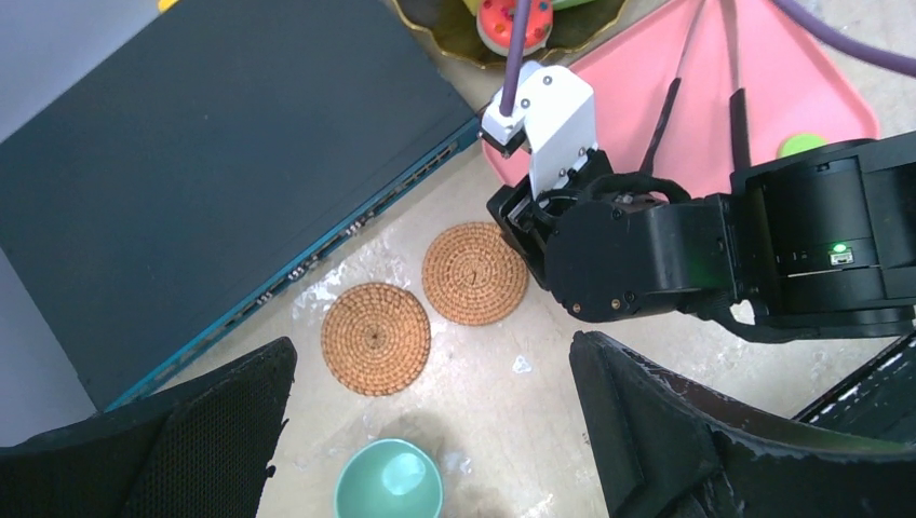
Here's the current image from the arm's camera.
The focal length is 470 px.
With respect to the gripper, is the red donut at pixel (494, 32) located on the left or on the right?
right
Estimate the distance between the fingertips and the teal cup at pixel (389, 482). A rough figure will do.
~33 centimeters
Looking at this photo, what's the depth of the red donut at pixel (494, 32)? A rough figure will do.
~41 centimeters
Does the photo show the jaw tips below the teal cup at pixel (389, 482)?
no
